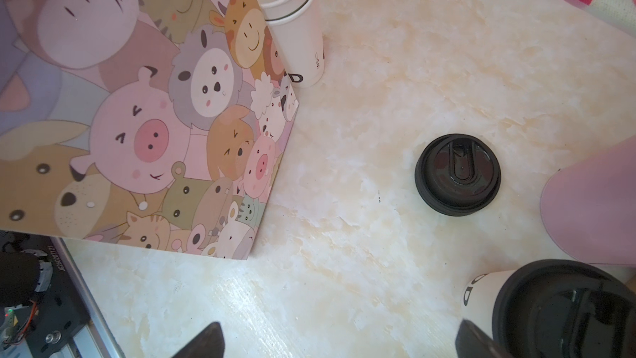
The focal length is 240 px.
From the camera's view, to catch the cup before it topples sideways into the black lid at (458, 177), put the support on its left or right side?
Right.

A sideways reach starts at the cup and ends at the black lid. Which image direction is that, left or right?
Right.

